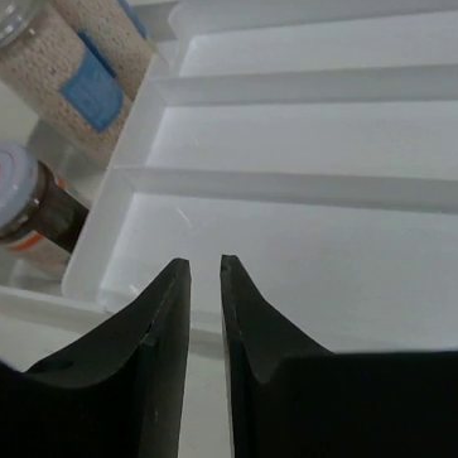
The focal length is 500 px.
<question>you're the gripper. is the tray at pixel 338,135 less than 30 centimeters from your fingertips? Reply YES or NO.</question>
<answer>YES.</answer>
